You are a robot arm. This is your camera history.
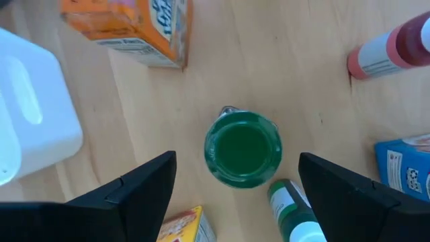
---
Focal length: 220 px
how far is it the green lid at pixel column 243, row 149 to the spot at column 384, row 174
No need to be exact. 18 centimetres
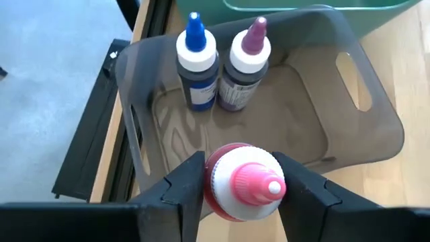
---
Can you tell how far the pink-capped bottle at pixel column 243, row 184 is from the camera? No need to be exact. 7 centimetres
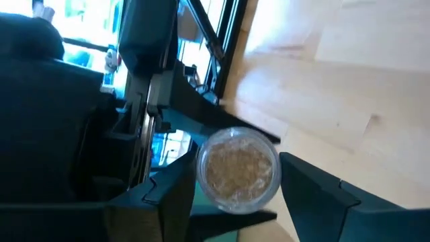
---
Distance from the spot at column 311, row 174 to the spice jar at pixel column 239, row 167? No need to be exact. 3 centimetres
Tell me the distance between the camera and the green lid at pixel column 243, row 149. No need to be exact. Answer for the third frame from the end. 12 centimetres
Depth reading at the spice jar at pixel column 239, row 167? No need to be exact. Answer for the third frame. 10 centimetres
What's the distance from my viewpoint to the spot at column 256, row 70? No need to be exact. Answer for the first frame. 22 centimetres
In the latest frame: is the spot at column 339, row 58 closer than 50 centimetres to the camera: yes
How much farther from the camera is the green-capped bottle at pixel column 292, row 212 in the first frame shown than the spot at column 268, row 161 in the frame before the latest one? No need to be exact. 8 centimetres
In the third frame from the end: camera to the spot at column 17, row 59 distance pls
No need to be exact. 18 centimetres
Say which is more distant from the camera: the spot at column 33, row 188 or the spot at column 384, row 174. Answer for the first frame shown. the spot at column 33, row 188
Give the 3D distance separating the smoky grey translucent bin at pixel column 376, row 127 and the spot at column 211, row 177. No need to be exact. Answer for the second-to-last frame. 25 centimetres
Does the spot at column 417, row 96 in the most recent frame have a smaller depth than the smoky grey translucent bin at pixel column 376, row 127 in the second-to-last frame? yes
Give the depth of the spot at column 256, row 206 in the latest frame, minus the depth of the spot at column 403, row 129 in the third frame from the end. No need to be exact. -12 centimetres
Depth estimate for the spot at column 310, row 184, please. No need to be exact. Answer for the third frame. 7 centimetres
